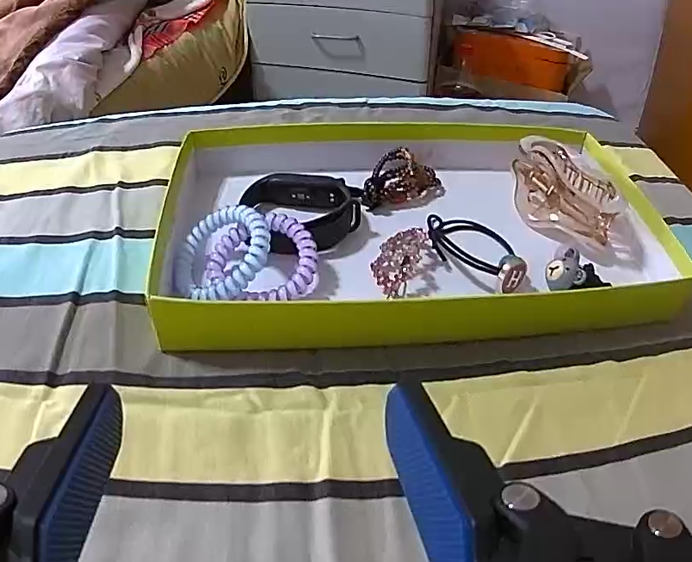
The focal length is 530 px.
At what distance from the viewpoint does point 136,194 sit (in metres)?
0.308

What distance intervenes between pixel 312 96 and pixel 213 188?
83.5 cm

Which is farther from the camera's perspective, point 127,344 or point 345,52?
point 345,52

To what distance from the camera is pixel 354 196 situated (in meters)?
0.305

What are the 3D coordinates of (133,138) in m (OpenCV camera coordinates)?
(-0.156, -0.107, 0.361)

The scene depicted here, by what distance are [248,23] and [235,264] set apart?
907 mm

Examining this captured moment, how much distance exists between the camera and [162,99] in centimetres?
83.7

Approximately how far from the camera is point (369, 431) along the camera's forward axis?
0.671 feet

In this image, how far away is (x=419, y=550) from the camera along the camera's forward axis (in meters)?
0.170

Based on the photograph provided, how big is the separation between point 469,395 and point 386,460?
0.048 m

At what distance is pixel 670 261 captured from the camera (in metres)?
0.259

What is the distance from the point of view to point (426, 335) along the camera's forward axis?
9.10 inches

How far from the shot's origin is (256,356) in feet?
0.743

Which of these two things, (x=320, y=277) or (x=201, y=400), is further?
(x=320, y=277)

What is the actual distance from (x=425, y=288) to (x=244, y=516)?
14.0cm

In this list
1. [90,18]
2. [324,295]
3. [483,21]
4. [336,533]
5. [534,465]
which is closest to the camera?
[336,533]

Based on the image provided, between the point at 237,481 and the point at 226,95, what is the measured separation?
107.9cm

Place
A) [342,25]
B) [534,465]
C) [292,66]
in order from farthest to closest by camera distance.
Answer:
[292,66] > [342,25] > [534,465]

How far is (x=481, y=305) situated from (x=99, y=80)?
729mm

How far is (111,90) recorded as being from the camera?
2.376ft

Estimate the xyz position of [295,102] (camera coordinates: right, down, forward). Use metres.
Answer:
(-0.038, -0.143, 0.407)

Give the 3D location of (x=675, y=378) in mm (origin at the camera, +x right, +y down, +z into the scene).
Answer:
(169, 50, 227)
